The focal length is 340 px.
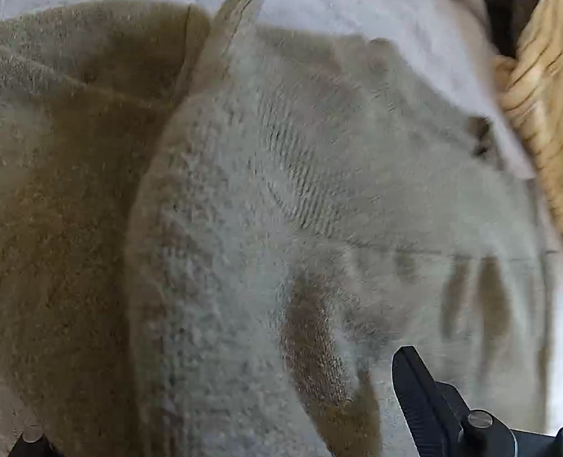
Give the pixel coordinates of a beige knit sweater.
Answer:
(246, 229)

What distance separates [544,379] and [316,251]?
1.039ft

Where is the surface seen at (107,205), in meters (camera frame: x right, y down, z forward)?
(-0.061, -0.009, 0.108)

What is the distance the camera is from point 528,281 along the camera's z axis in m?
0.257

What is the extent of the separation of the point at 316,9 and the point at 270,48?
5.2 centimetres

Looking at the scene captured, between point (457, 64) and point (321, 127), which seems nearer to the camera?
point (321, 127)

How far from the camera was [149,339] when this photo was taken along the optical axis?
7.5 centimetres

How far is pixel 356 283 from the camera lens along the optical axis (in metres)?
0.149

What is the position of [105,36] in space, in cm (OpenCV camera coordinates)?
(-7.3, -8.0, 10.9)

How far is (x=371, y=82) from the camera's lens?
0.183 metres

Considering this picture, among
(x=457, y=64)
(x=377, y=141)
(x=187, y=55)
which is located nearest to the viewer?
(x=187, y=55)

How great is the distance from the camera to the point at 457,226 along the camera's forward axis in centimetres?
20.5

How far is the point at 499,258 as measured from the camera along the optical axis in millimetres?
231

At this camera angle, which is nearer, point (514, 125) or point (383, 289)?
point (383, 289)

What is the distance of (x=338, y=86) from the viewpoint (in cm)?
16.9

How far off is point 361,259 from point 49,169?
136 millimetres

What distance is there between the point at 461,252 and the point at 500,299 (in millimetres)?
67

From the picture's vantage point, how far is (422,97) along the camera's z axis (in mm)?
210
